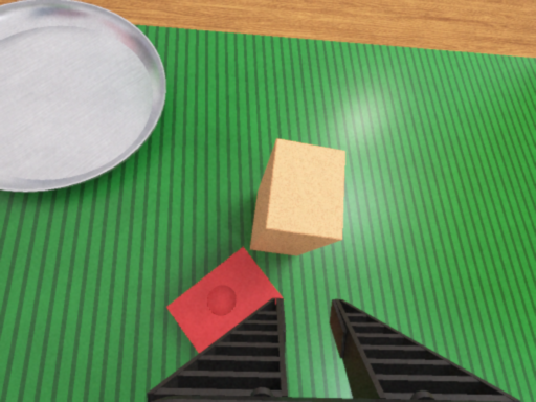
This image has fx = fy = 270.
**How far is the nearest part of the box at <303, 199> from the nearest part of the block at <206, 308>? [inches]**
0.3

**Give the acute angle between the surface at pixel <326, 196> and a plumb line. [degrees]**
90

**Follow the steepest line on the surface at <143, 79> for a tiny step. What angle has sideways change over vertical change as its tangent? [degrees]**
89

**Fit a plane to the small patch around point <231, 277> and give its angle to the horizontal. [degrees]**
0

